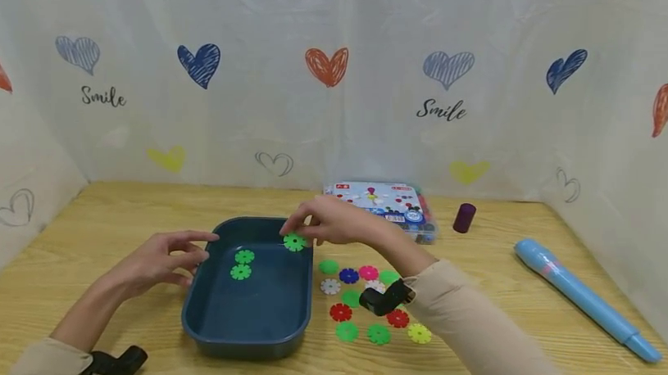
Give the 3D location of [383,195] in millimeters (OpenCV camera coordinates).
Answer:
(98, 16, 768)

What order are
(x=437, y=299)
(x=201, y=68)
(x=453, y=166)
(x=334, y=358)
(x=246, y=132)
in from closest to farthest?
(x=437, y=299), (x=334, y=358), (x=201, y=68), (x=246, y=132), (x=453, y=166)

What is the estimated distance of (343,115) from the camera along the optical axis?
2.260ft

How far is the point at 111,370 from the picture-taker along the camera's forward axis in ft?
1.44

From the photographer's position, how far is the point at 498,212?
836 mm

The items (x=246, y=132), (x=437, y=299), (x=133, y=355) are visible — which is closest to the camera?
(x=437, y=299)

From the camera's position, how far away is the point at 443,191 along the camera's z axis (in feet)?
2.72

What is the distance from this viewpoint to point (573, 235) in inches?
30.50

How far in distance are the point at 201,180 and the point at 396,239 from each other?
525mm

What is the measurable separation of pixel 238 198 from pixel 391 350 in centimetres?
44.6

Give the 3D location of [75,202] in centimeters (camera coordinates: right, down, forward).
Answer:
(-51.4, 3.4, 73.7)

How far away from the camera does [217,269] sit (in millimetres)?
622

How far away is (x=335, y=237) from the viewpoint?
482 mm

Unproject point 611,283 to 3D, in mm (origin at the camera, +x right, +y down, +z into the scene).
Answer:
(465, 178, 672)

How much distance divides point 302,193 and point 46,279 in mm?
473

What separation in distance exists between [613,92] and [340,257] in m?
0.55

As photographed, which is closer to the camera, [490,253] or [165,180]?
[490,253]

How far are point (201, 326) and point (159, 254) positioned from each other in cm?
12.5

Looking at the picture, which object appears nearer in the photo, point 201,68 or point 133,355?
point 133,355

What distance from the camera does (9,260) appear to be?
1.984 feet

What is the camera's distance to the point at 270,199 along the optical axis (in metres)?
0.80

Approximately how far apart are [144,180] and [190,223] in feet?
0.63
